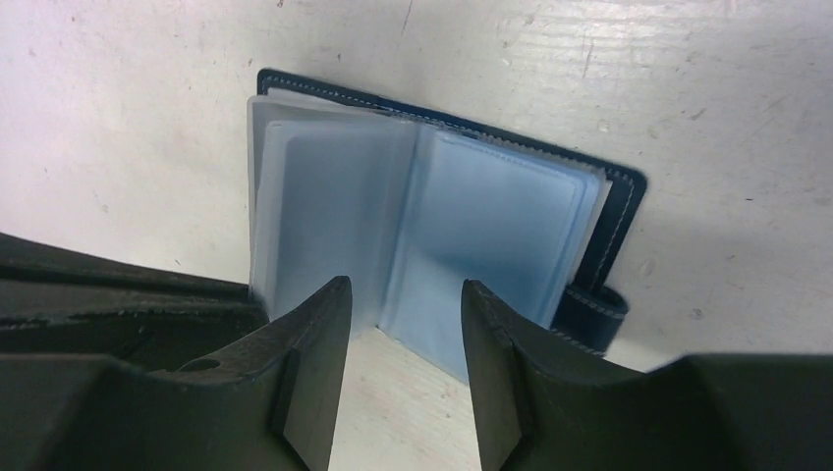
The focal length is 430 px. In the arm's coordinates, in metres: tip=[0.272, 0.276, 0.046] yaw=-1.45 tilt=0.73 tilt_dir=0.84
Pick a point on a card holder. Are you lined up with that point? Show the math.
Card holder: pixel (591, 311)
Going straight down, the gripper lands at: (445, 255)
Error right in the picture ≈ 0.058 m
Error up in the picture ≈ -0.010 m
Picture right, in the arm's axes = (cos(yaw), sin(yaw)) = (cos(-1.45), sin(-1.45)) = (0.121, -0.993)
Picture up, in the arm's axes = (-sin(yaw), cos(yaw)) = (0.993, 0.121)
Move = error right * picture right + error up * picture up = 0.058 * (0.121, -0.993) + (-0.010) * (0.993, 0.121) = (-0.003, -0.059) m
Target = tip + move = (0.272, 0.276) + (-0.003, -0.059) = (0.269, 0.217) m
Length of the move = sqrt((-0.003)^2 + (-0.059)^2) = 0.059 m
Lined up (within 0.02 m)? 0.059 >= 0.02, so no
